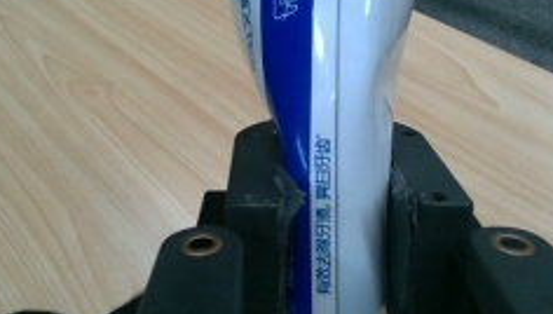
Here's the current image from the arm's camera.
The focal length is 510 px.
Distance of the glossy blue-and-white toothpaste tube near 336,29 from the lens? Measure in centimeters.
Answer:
Approx. 7.7 centimetres
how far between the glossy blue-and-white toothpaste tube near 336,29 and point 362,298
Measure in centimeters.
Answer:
Approx. 4.3 centimetres
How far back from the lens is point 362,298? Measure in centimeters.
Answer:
Approx. 8.4 centimetres
